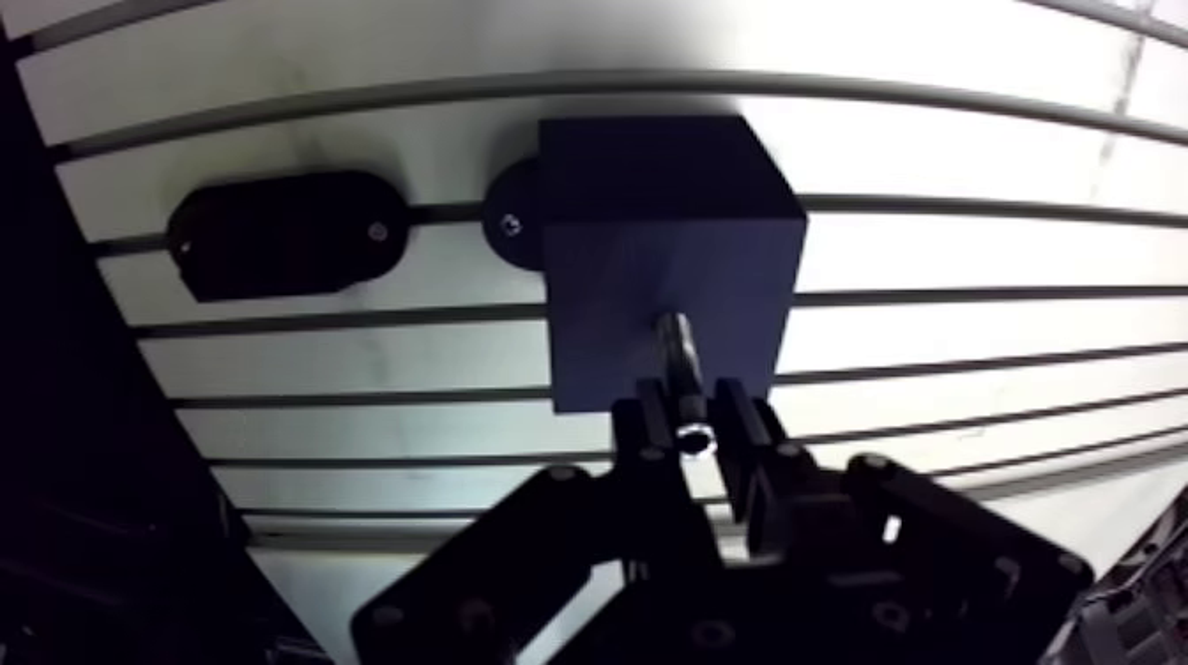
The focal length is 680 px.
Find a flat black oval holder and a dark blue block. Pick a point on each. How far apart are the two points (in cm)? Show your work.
Flat black oval holder: pixel (283, 232), depth ~ 23.7 cm
Dark blue block: pixel (663, 248), depth ~ 18.4 cm
Offset in the image plane ~ 13.4 cm
Depth offset = 23.7 - 18.4 = 5.3 cm
Total distance = sqrt(offset in the image plane**2 + depth offset**2) = sqrt(13.4**2 + 5.3**2) = 14.4 cm
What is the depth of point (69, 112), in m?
0.206
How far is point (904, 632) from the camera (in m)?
0.076
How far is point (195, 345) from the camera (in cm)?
29.1
